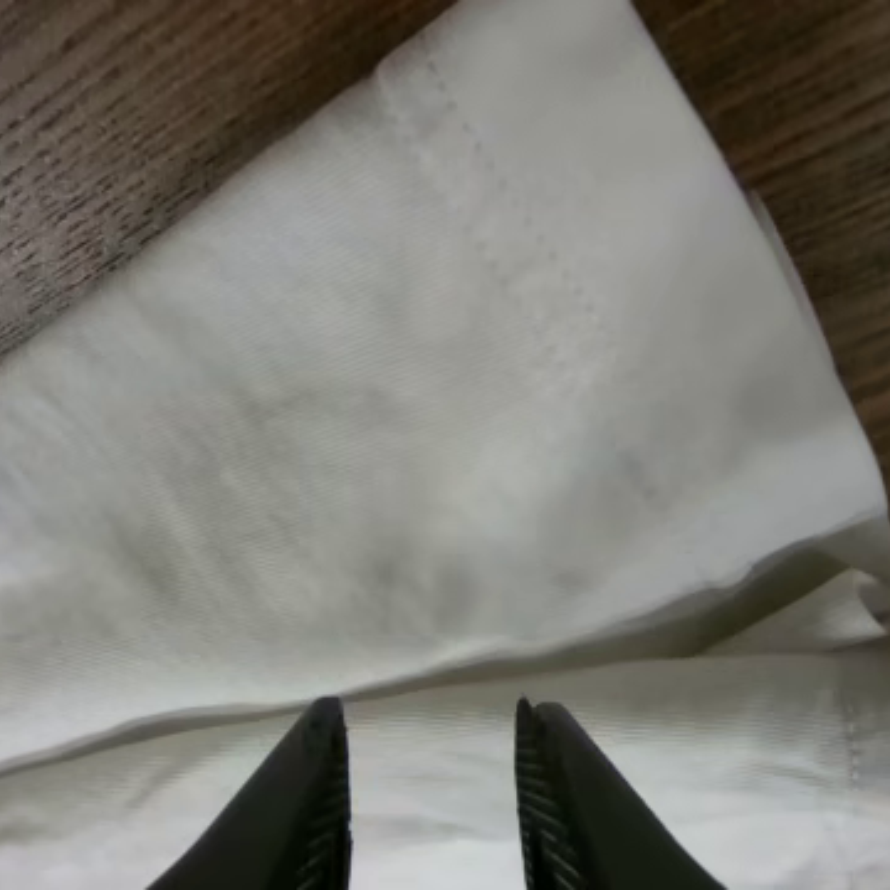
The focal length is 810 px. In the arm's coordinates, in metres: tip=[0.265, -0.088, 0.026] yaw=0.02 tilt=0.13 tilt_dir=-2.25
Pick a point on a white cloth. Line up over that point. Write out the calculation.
White cloth: pixel (433, 421)
Spot straight below the gripper: (468, 561)
Gap right in the image: about -0.006 m
Gap up in the image: about 0.023 m
Image right, in the arm's axes = (cos(yaw), sin(yaw)) = (cos(0.02), sin(0.02)) = (1.000, 0.020)
Image up, in the arm's axes = (-sin(yaw), cos(yaw)) = (-0.020, 1.000)
Move = gap right * image right + gap up * image up = -0.006 * (1.000, 0.020) + 0.023 * (-0.020, 1.000) = (-0.006, 0.023) m
Target = tip + move = (0.265, -0.088) + (-0.006, 0.023) = (0.259, -0.065) m
Length of the move = sqrt((-0.006)^2 + 0.023^2) = 0.024 m
Lined up to begin with (within 0.02 m)? 0.024 >= 0.02, so no
